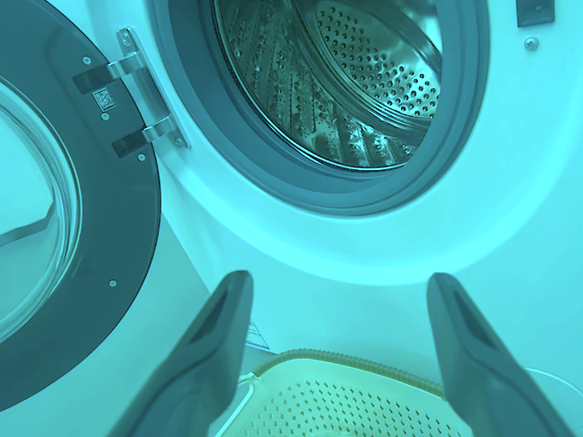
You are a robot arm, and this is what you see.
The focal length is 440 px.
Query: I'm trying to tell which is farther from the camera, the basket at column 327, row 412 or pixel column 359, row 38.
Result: pixel column 359, row 38
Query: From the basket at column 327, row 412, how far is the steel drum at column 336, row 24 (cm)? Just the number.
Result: 59.0
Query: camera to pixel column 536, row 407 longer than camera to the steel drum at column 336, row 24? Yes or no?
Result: no
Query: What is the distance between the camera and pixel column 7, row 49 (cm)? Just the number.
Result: 42.7
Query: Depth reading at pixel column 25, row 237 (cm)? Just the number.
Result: 46.7
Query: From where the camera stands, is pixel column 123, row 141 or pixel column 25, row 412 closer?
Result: pixel column 123, row 141
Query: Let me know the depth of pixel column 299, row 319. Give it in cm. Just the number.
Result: 59.8
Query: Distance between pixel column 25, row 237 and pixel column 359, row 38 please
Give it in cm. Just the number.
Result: 54.9
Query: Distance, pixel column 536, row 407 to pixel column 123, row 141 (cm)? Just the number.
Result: 50.4
